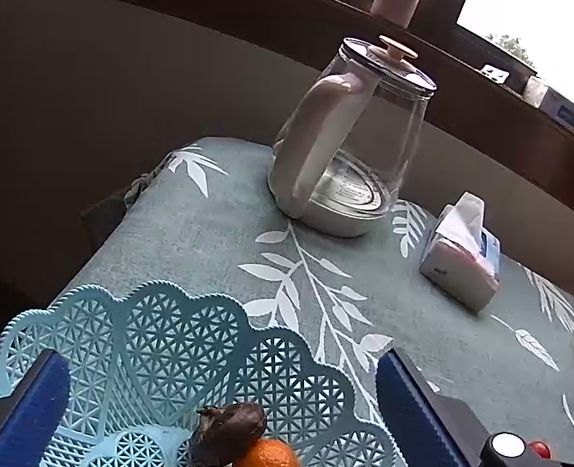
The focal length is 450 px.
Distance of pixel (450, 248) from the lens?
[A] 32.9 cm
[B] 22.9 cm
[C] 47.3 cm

[C] 47.3 cm

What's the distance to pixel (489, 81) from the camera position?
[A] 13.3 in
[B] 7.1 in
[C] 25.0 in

[C] 25.0 in

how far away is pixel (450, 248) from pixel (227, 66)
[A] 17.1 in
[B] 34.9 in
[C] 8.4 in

[A] 17.1 in

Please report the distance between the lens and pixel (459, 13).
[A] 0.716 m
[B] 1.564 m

[A] 0.716 m

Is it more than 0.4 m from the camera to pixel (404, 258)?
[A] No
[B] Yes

[B] Yes

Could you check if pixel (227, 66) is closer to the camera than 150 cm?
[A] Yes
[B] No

[A] Yes

